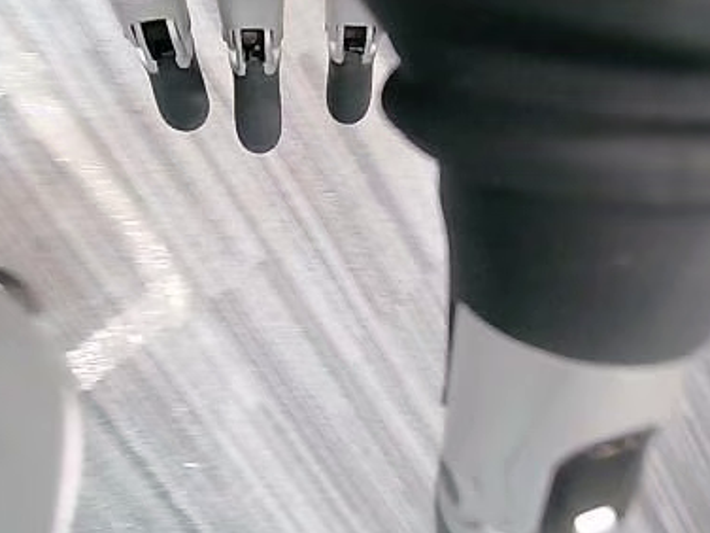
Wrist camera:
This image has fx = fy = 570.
Q: From the camera, how far is the spot at column 148, row 324?
A: Estimated at 59.4 cm.
Q: Let me know the depth of the spot at column 709, row 418.
A: Around 131.7 cm.
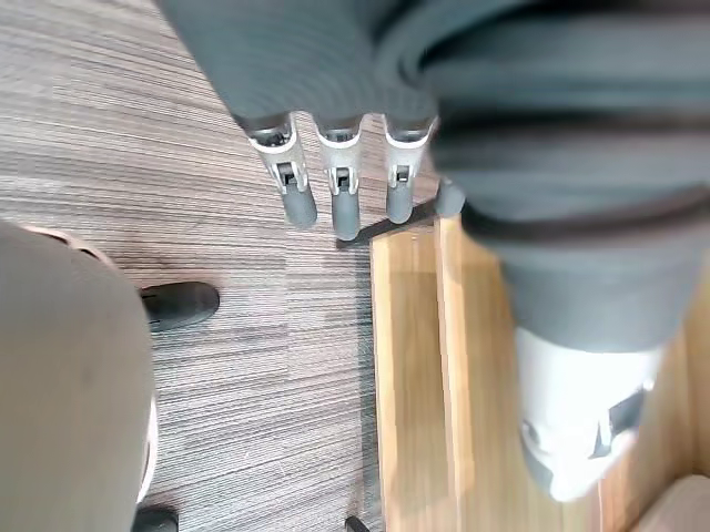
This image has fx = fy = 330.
Q: From the camera, how far is the spot at column 27, row 132?
A: Estimated at 43.6 cm.
Q: Let me know the depth of the spot at column 478, row 476.
A: Around 40.6 cm.
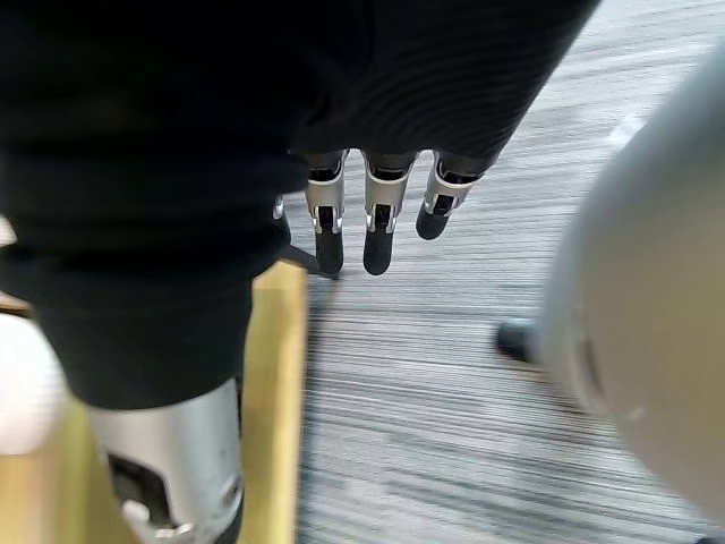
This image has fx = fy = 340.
Q: From the camera, how far is the spot at column 551, row 472?
A: Estimated at 48.9 cm.
Q: Let me know the depth of the spot at column 708, row 307.
A: Around 10.7 cm.
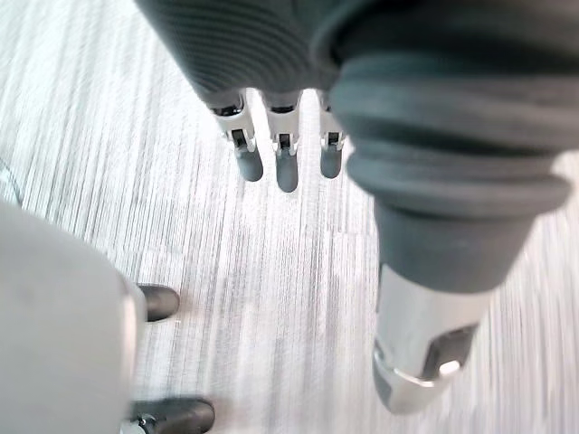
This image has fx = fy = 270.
Q: From the camera, how far is the spot at column 361, row 51?
A: Estimated at 4.3 cm.
Q: Let me know the depth of the spot at column 18, row 112.
A: Around 49.0 cm.
